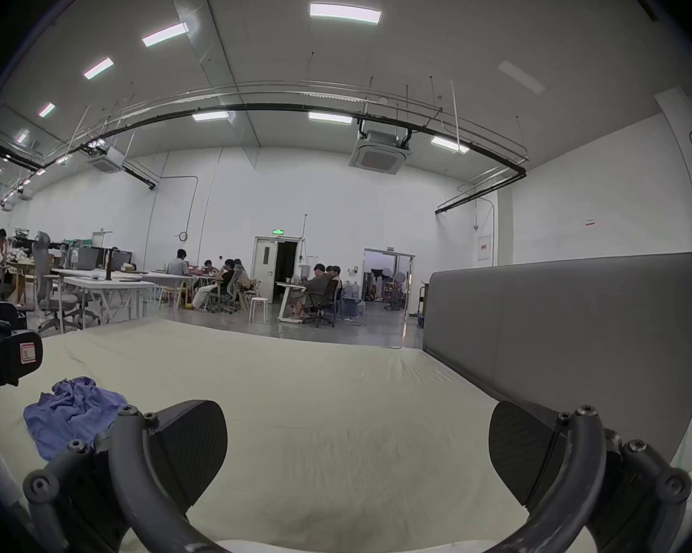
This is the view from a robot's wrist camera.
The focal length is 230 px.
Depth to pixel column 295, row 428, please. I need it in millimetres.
Roughly 492mm.
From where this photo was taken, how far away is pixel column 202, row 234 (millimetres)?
Roughly 6755mm.
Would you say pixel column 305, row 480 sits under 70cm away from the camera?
Yep.
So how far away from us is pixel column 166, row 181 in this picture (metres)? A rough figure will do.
Roughly 6.54m.
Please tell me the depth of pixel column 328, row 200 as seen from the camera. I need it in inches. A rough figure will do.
Roughly 289in.
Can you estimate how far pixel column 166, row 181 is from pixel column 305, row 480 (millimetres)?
Roughly 9877mm.
